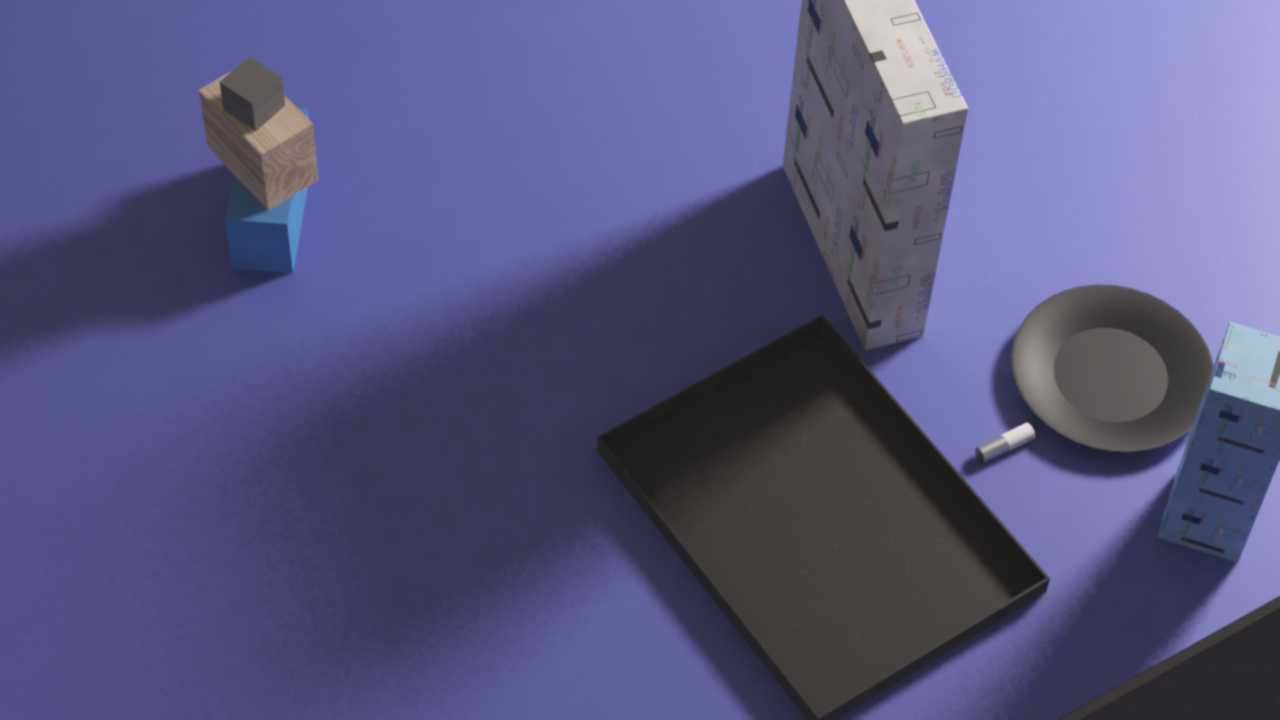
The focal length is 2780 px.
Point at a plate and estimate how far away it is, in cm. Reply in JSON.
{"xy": [1111, 367], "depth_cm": 233.1}
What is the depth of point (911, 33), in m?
2.145
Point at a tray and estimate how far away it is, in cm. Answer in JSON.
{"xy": [821, 519], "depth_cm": 223.8}
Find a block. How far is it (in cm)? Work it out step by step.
Pixel: (252, 93)
Edges: (231, 72), (273, 114)
Size in pixels = sqrt((273 - 231)^2 + (114 - 72)^2) = 59 px
Real size ≈ 4.8 cm
Depth = focal length * real size / size in pixels = 2780 * 4.8 / 59 = 226.2 cm
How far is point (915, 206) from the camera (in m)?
2.188
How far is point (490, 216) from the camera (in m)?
2.407
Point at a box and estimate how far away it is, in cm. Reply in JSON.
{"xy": [1229, 448], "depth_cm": 211.5}
